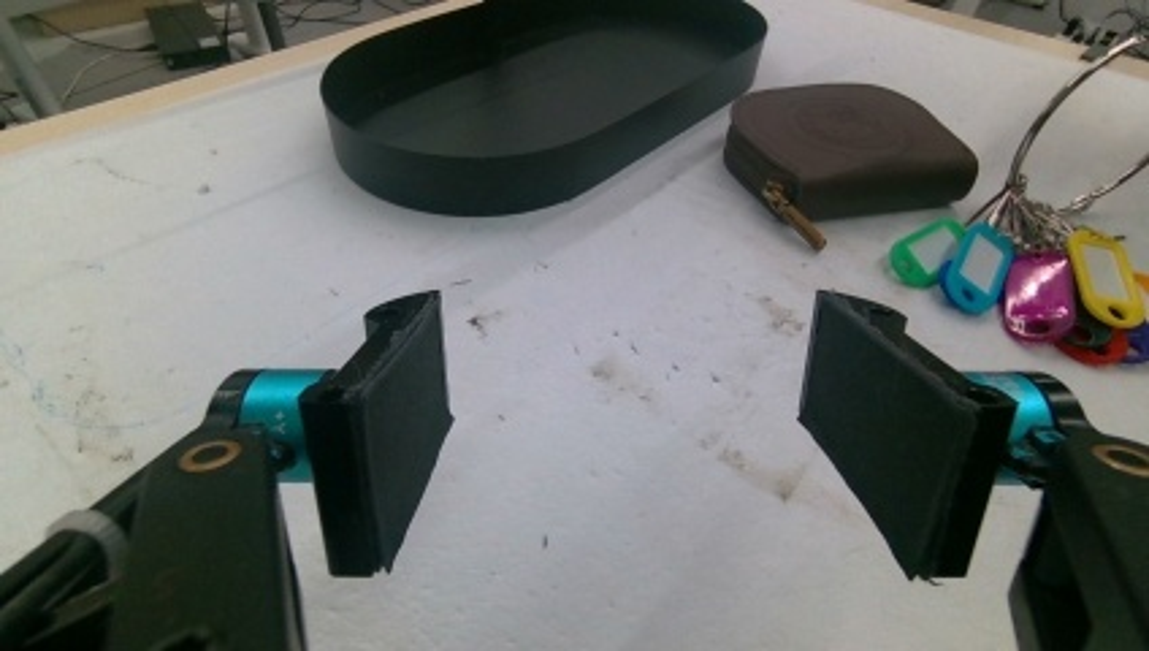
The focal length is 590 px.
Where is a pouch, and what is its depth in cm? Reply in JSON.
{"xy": [852, 150], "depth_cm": 27.1}
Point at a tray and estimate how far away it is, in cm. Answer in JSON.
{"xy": [543, 93], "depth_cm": 35.1}
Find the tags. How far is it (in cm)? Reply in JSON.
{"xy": [1031, 278], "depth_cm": 23.3}
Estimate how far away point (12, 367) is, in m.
0.195
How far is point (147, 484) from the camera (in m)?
0.063
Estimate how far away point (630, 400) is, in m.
0.198
